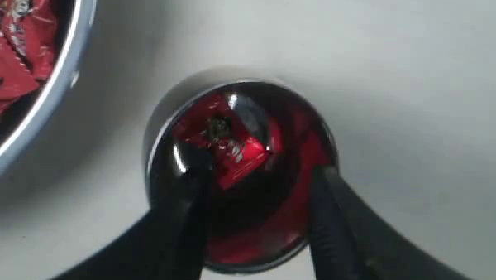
what's the side-to-side gap from the fingers to the red candy at (28,22)
Use a full sentence.
Answer: The TCP must translate sideways to align with the red candy at (28,22), by 89 mm to the left.
To get the red candy at (28,22) straight ahead of the gripper, up or down in its camera view? Use a full sentence.
Answer: In the wrist camera image, pointing straight at the red candy at (28,22) requires the gripper to move up.
